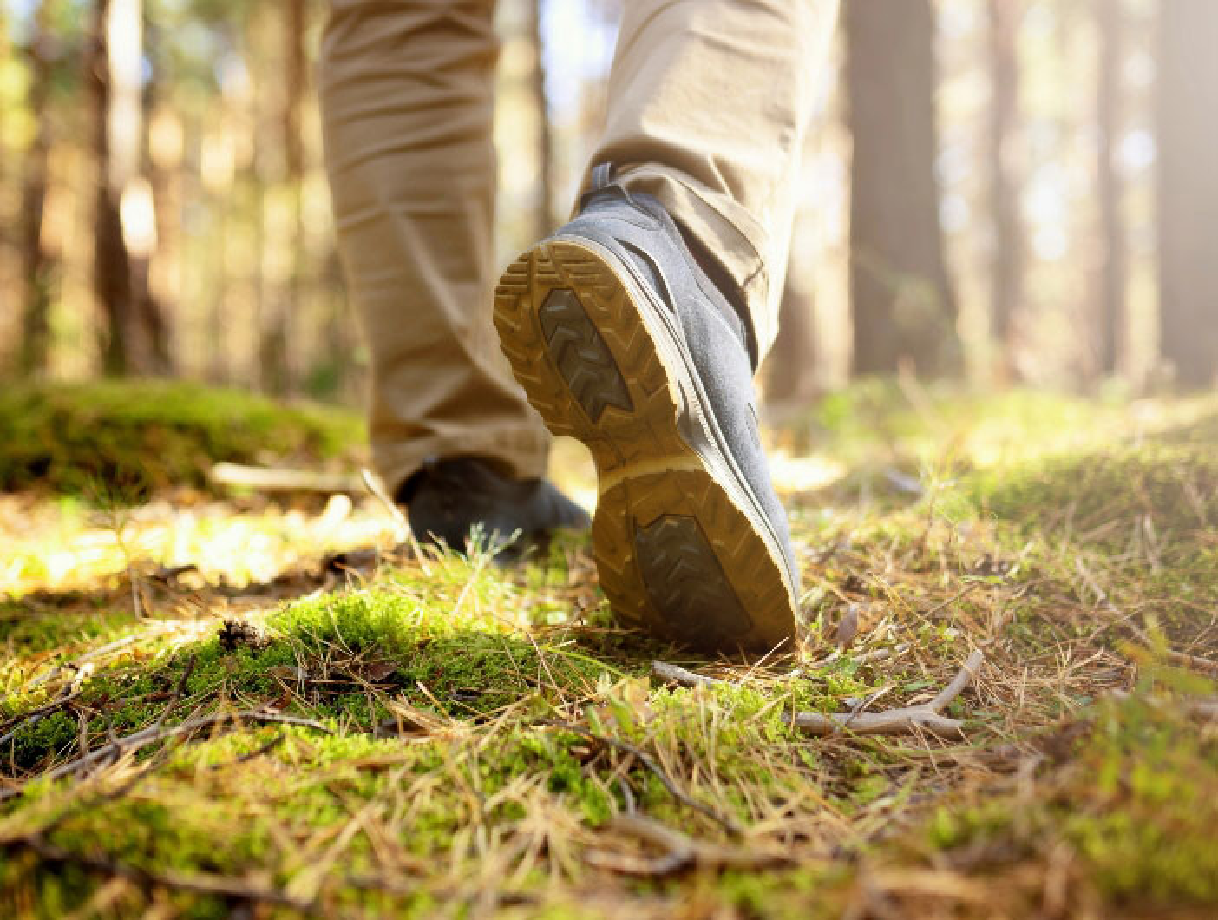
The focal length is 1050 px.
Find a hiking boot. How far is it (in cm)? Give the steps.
Location: (654, 422)
Edges: (585, 197), (741, 648)
Apparent size = √((741 - 585)² + (648 - 197)²) = 477 px
Real size ≈ 29.8 cm
Distance = focal length × real size / apparent size = 1050 × 29.8 / 477 = 65.6 cm
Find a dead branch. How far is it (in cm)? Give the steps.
Location: (859, 721)
Edges: (651, 672), (960, 724)
Apparent size = √((960 - 651)² + (724 - 672)²) = 313 px
Real size ≈ 17.3 cm
Distance = focal length × real size / apparent size = 1050 × 17.3 / 313 = 58.0 cm
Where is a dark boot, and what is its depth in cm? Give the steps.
Location: (484, 506)
Edges: (398, 495), (587, 518)
Apparent size = √((587 - 398)² + (518 - 495)²) = 190 px
Real size ≈ 16.9 cm
Distance = focal length × real size / apparent size = 1050 × 16.9 / 190 = 93.4 cm
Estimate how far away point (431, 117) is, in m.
0.92
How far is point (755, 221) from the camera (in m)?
0.72
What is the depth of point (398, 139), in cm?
90.6
